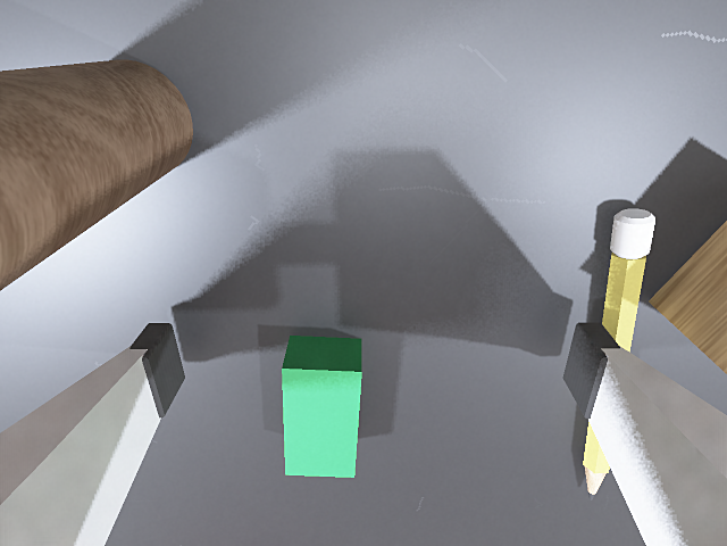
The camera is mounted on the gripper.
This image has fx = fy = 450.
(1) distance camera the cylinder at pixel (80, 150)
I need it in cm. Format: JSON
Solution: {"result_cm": 5.9}
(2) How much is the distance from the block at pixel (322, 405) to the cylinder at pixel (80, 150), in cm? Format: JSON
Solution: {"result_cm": 8.1}
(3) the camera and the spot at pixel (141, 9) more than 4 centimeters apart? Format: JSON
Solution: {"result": true}
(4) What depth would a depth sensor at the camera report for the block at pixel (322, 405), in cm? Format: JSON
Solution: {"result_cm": 11.7}
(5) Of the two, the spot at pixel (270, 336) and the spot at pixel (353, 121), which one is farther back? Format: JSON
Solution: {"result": "spot at pixel (270, 336)"}
